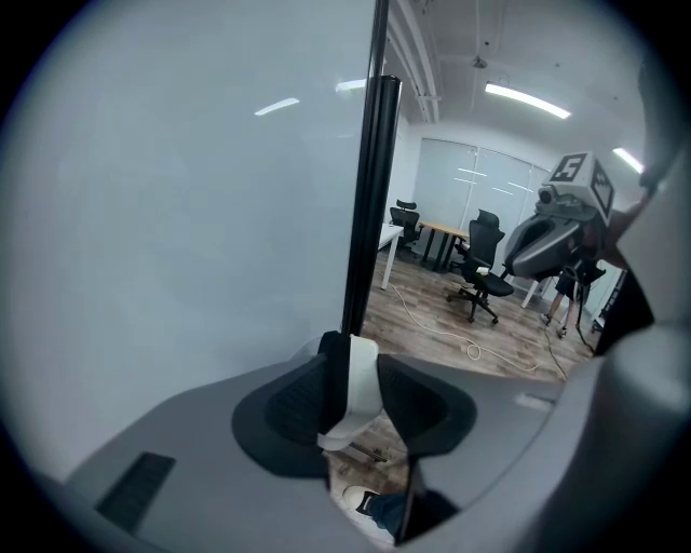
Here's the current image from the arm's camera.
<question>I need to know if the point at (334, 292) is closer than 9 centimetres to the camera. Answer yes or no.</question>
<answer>No.</answer>
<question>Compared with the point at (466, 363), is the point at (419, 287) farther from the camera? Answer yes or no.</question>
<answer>Yes.</answer>
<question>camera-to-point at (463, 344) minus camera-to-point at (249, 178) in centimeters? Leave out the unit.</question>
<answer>126.9</answer>
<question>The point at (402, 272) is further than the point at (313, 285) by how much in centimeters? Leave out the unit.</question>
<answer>241.3</answer>
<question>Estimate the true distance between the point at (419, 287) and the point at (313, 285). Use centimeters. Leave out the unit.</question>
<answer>230.9</answer>
